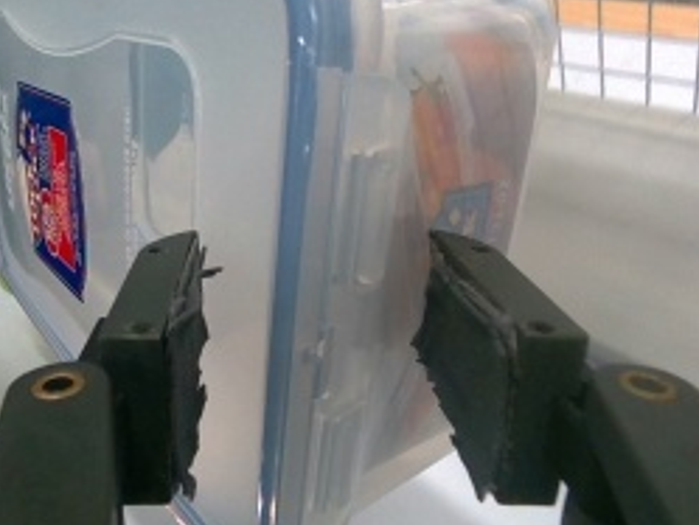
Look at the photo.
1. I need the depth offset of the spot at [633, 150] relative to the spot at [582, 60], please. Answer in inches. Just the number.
-2.6
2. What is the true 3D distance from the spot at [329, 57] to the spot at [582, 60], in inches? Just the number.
15.4
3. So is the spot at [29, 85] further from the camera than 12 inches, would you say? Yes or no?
No.
